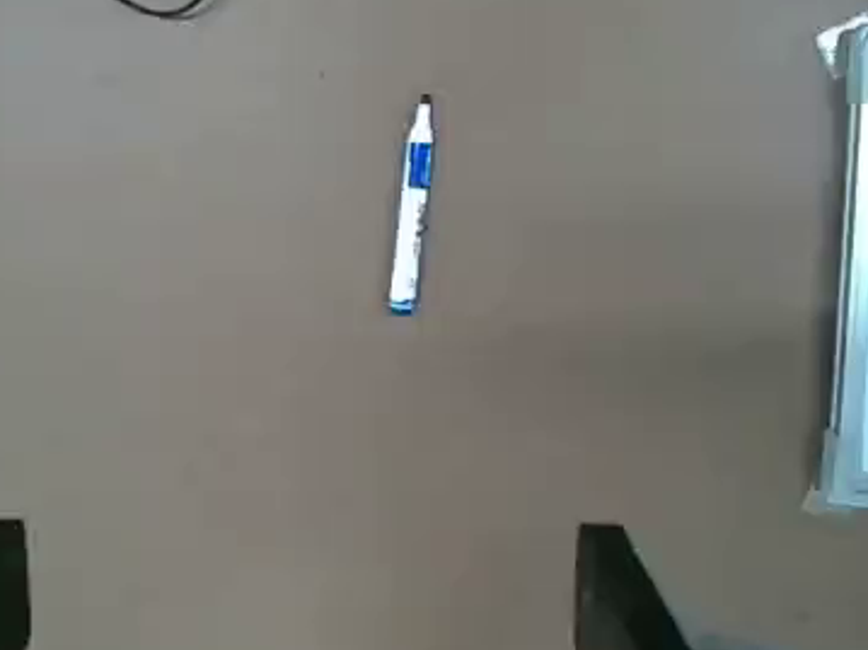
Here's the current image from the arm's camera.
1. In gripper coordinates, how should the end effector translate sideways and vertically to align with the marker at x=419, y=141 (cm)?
right 3.9 centimeters, up 5.3 centimeters
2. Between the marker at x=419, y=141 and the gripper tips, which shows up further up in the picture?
the marker at x=419, y=141
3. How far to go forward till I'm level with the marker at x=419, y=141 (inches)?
approx. 17.0 inches
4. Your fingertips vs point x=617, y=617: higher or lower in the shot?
higher
